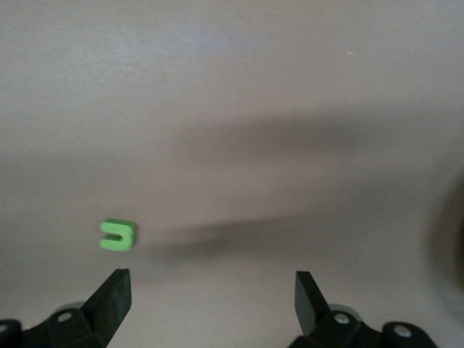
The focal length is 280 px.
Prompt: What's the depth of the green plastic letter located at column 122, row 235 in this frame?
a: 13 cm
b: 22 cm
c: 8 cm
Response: b

